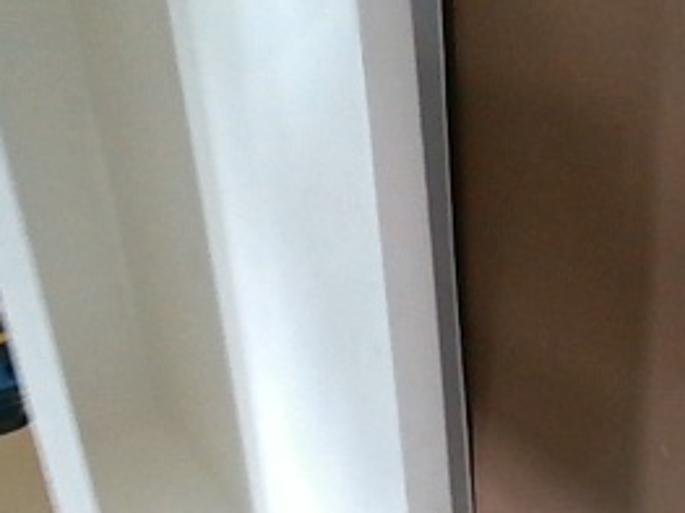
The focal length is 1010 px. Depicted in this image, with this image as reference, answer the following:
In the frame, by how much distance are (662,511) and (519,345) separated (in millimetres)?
81

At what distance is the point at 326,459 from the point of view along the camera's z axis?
33.6 cm

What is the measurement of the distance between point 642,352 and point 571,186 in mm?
54

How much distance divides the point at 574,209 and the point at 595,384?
0.055m

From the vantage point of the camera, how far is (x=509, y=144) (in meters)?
0.329

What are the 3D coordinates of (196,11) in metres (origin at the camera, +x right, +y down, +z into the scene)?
(-0.047, -0.079, 0.344)

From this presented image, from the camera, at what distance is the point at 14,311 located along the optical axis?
0.311 metres

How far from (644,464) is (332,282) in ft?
0.358

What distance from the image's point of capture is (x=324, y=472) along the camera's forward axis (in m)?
0.340

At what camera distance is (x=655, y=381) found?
281 mm

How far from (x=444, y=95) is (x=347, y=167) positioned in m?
0.088

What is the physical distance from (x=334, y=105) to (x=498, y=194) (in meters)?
0.080

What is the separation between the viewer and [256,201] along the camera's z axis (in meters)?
0.339

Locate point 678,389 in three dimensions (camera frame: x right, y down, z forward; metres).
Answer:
(0.093, 0.037, 0.272)

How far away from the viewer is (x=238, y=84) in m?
0.331

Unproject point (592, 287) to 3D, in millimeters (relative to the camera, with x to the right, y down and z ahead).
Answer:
(76, 10, 300)

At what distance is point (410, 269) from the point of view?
0.286 m

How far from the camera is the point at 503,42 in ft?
1.053
